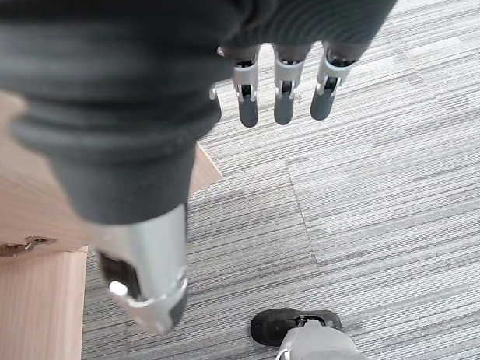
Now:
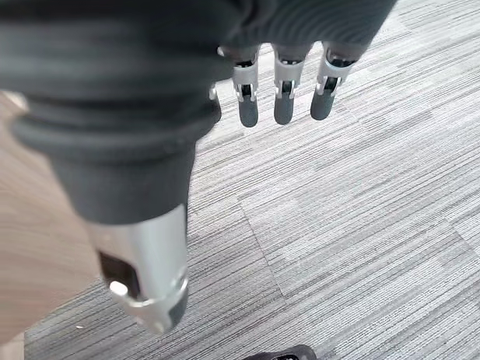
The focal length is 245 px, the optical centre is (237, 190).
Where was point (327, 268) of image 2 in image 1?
[368, 247]
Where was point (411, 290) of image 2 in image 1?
[456, 286]
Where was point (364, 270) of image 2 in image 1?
[408, 257]
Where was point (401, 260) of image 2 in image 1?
[453, 255]
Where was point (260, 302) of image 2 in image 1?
[293, 264]
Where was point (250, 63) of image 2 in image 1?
on the gripper
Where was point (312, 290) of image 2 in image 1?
[347, 264]
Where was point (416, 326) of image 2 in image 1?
[454, 322]
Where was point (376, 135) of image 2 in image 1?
[453, 116]
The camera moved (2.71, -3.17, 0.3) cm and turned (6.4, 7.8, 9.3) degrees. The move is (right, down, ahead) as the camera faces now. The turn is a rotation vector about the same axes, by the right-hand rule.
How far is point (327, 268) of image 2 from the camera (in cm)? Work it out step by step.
In image 1: (368, 247)
Lens distortion: small
With the camera's turn undone = (368, 247) rotated by (-6.4, -7.8, -9.3) degrees = (340, 253)
Disparity in y = 253 - 268 = -15 px
Pixels from centre = 253 - 190 = 63 px
Depth = (focal length × move down - pixels from centre × move ahead) / disparity = (245 × (-3.17) - 63 × 0.3) / (-15) = (-776.65 - 18.9) / (-15) = -795.55 / (-15) = 53.0 cm
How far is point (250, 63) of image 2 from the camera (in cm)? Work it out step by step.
In image 1: it moves with the camera, so can't triangulate
Depth ≈ 13.3 cm
